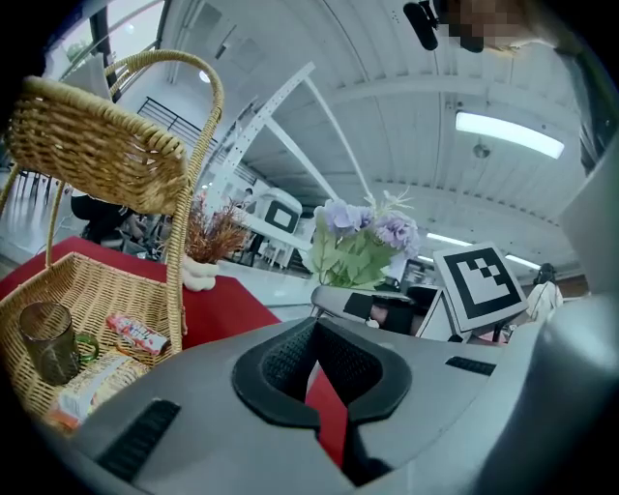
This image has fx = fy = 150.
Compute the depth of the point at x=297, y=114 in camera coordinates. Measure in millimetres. 827
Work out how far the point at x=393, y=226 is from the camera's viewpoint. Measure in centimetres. 13.2
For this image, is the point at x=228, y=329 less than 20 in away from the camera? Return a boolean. true
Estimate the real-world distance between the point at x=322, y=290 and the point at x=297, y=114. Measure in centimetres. 119.9
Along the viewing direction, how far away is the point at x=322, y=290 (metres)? 0.150
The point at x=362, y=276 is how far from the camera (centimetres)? 15.8
